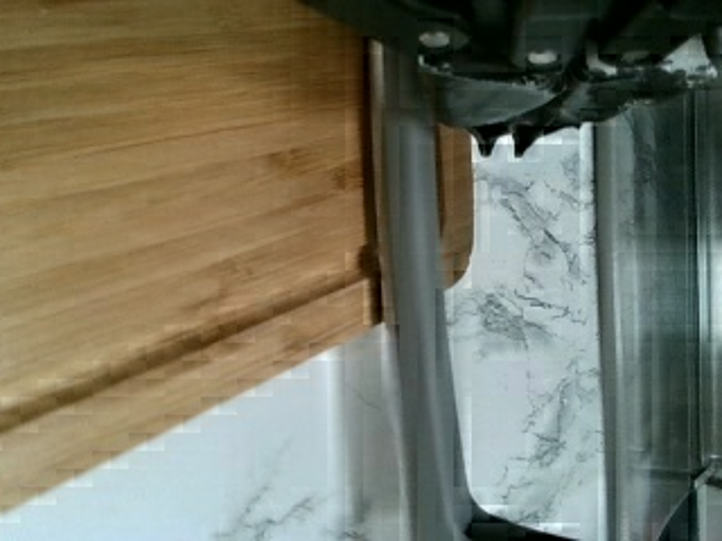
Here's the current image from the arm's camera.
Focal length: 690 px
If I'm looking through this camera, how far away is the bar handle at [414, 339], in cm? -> Somewhere near 18.1 centimetres.
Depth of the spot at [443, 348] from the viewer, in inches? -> Estimated at 7.3 inches.
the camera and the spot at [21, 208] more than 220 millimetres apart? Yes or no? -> No.
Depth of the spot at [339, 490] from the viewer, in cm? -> Estimated at 21.4 centimetres.
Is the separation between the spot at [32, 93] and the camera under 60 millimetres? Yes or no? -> No.
